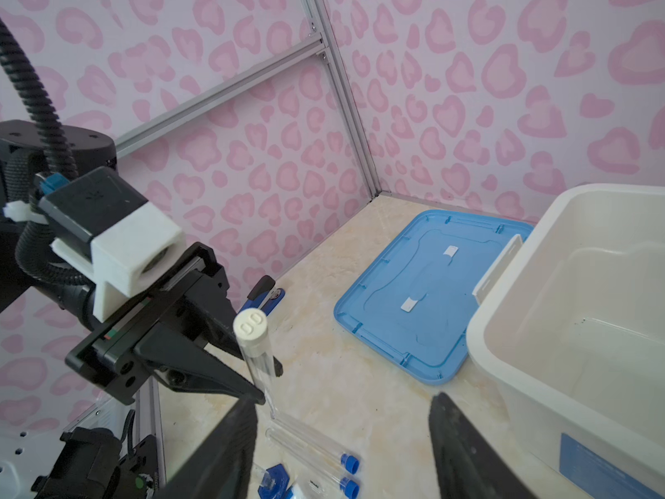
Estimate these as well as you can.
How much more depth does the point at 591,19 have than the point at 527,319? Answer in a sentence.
Along the optical axis, the point at 591,19 is offset behind the point at 527,319 by 6.5 cm.

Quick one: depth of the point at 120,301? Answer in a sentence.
The z-distance from the camera to the point at 120,301 is 16.9 cm.

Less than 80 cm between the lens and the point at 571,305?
Yes.

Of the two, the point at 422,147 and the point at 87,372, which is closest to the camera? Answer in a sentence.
Out of the point at 422,147 and the point at 87,372, closest to the camera is the point at 87,372.

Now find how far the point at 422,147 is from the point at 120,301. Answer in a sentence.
In the real scene, the point at 120,301 and the point at 422,147 are separated by 64.2 cm, point to point.

